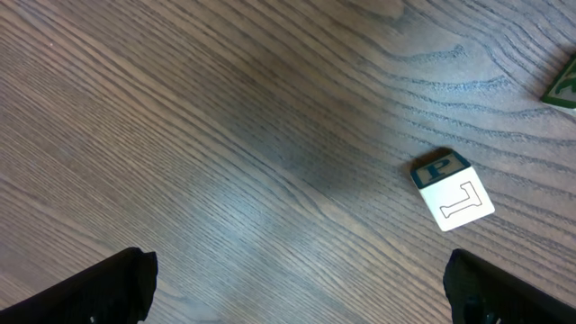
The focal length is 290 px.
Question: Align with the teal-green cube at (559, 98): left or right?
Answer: My answer: right.

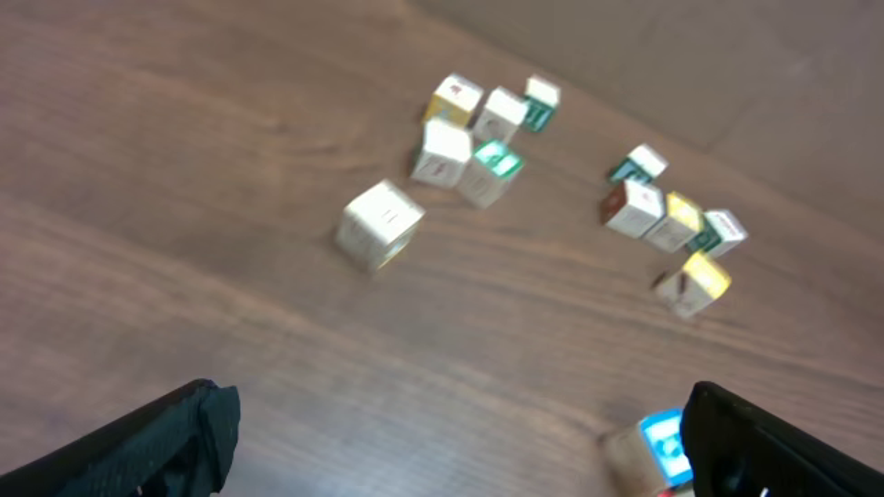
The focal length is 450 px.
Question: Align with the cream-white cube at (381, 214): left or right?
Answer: My answer: left.

